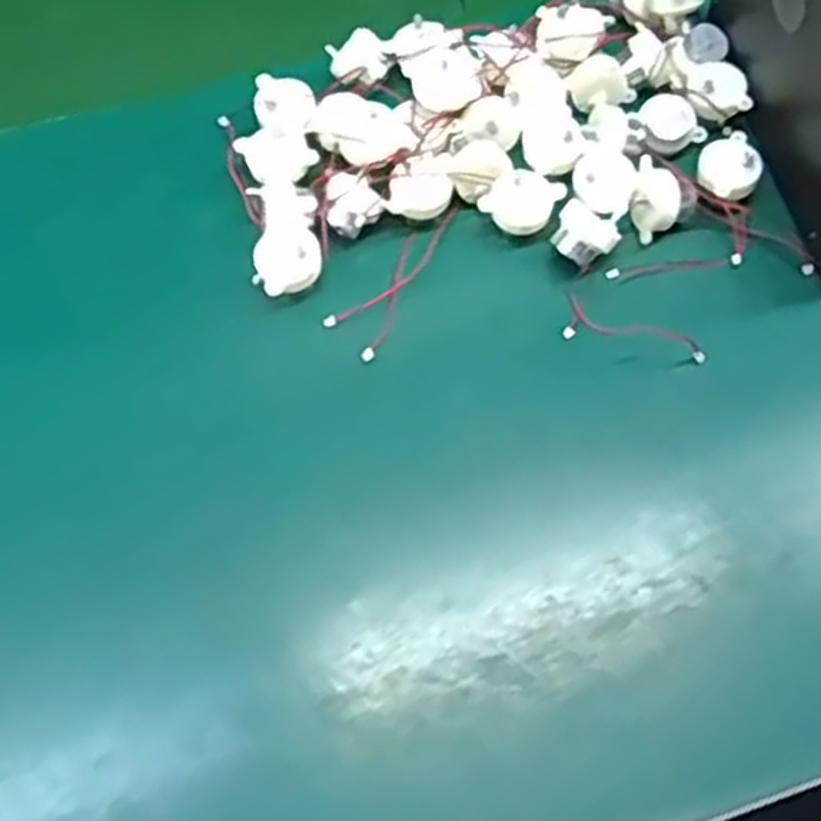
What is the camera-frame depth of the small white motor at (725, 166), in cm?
54.1
